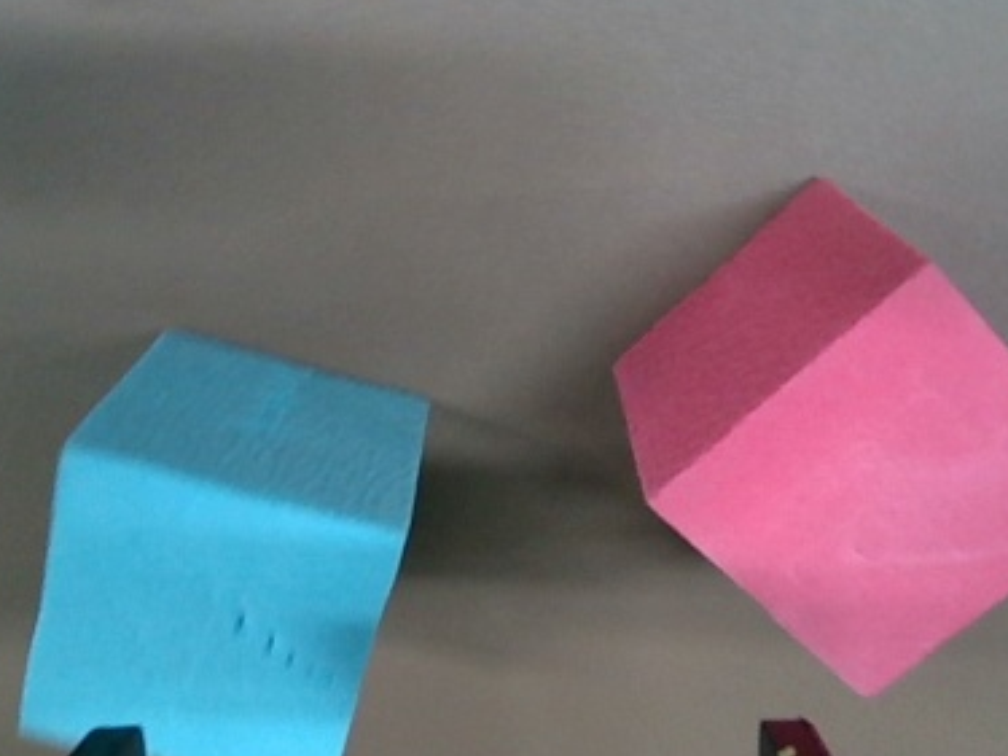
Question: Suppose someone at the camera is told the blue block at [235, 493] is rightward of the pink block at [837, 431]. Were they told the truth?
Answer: no

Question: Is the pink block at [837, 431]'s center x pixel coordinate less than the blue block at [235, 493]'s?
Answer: no

